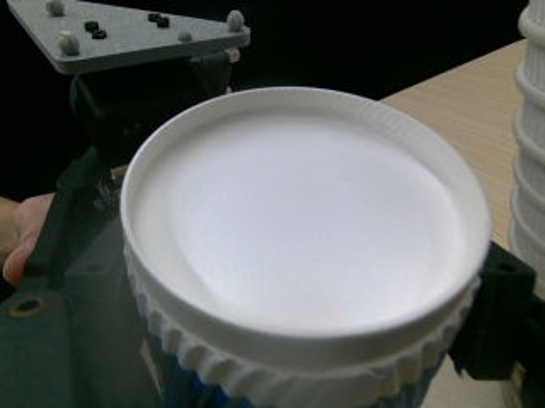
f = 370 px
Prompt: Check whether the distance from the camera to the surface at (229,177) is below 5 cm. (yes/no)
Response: no

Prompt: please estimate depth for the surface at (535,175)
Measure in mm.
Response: around 110 mm

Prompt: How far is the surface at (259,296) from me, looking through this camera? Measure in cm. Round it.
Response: around 6 cm

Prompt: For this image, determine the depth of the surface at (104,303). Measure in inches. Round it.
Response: around 3 in

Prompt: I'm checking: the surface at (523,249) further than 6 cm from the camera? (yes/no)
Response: yes

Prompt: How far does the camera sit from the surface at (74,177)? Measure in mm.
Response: around 140 mm

